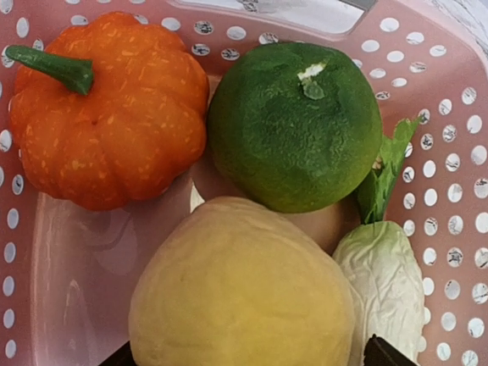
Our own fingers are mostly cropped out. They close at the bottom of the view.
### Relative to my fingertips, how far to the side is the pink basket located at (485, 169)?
Should be 9.8 centimeters to the right.

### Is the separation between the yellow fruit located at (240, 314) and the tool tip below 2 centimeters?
nope

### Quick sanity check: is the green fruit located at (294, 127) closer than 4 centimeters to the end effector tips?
nope

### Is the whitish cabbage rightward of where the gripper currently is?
yep

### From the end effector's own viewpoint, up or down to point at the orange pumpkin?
Go up.

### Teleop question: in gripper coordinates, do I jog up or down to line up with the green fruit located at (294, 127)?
Move the gripper up.

